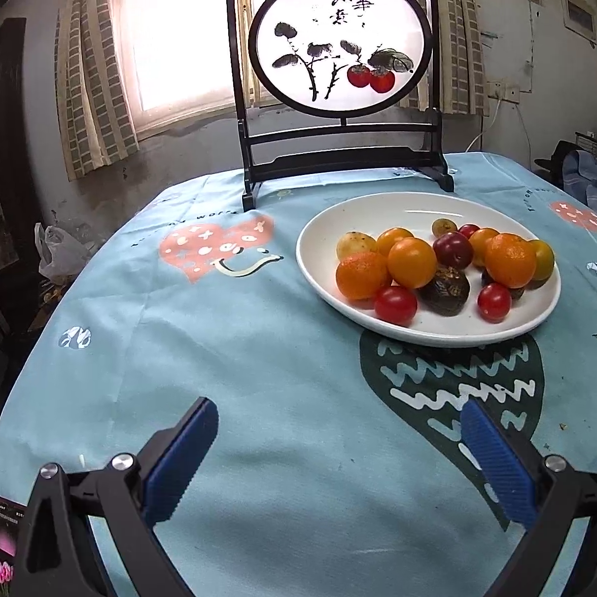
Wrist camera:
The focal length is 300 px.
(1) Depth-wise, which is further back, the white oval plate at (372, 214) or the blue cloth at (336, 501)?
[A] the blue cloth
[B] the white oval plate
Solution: B
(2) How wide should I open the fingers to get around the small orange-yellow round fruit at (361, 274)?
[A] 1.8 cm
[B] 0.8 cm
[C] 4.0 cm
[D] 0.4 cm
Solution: C
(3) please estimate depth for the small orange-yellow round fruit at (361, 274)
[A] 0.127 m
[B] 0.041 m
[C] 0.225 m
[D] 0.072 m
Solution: C
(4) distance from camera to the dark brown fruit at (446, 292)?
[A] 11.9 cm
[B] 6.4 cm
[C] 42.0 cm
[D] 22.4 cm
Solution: D
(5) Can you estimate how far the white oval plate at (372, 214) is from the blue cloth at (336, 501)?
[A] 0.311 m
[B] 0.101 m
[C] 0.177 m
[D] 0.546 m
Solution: A
